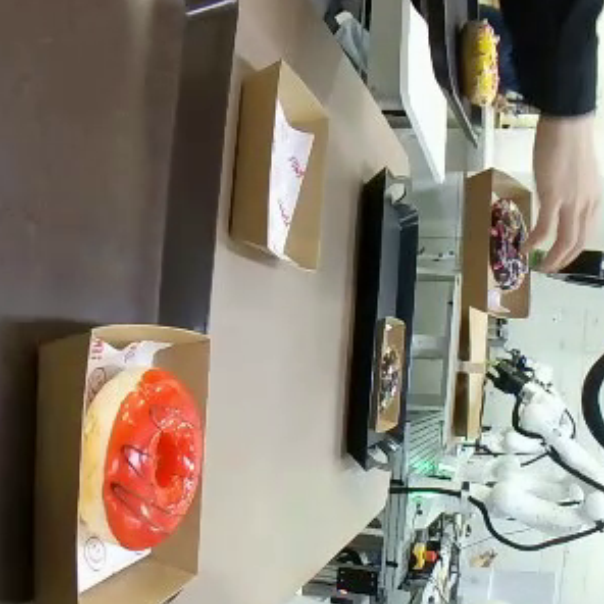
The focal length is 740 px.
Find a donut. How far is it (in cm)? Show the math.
Position in the image: (143, 439)
Edges: (135, 550), (148, 371)
Apparent size = √((148 - 135)² + (550 - 371)²) = 179 px
Real size ≈ 8.9 cm
Depth = focal length · real size / apparent size = 740 · 8.9 / 179 = 36.8 cm
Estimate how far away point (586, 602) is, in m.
4.094
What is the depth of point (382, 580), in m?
2.626
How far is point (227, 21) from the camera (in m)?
0.410
